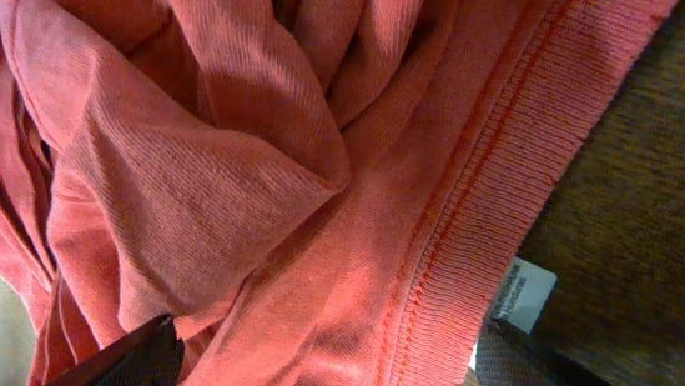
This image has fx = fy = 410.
**Question:** Tell me the distance between the camera and the surface at <247, 156>. No need to be exact.
**Answer:** About 8 cm from the camera.

**Question:** Compare the depth of the surface at <301, 121> and the surface at <457, 316>. Which is farther?
**Answer:** I think the surface at <457, 316>.

**Question:** depth of the surface at <135, 201>
No need to be exact.
**Answer:** I'd say 8 cm.

**Question:** What's the depth to the surface at <179, 266>? No need to be exact.
**Answer:** Approximately 9 cm.

